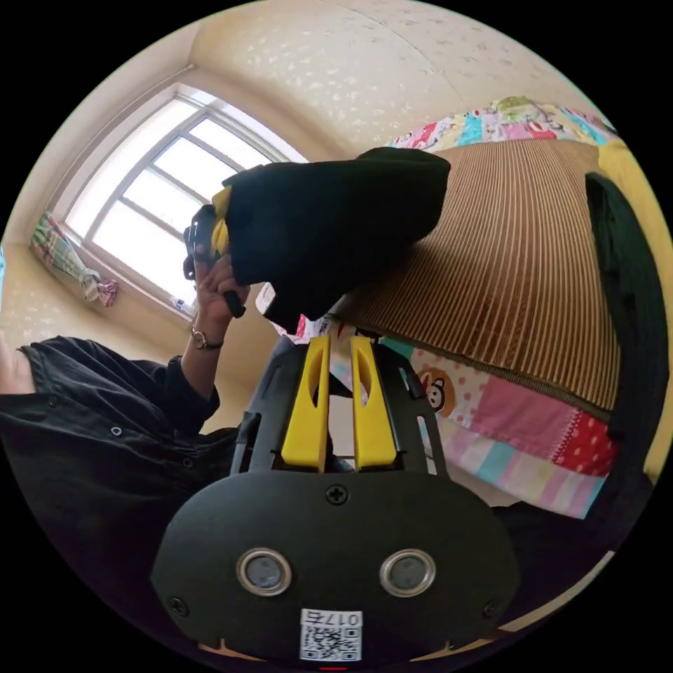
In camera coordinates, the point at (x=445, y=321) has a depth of 0.298 m.
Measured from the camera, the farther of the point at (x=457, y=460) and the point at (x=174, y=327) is the point at (x=174, y=327).
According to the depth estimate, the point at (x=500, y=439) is 0.186 m from the camera.
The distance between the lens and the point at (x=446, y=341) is 0.285 m.
